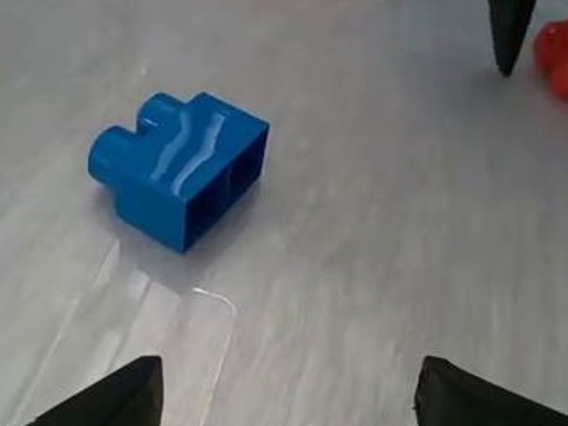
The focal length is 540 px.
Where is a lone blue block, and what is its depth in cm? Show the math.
Location: (180, 162)
Opposite edges: (119, 217), (230, 105)
Size in the image = √((230 - 119)² + (217 - 105)²) = 158 px
True size ≈ 6.8 cm
Depth = focal length × true size / size in the image = 540 × 6.8 / 158 = 23.2 cm
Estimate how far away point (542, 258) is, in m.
0.244
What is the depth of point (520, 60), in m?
0.344
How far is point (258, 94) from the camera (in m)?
0.296
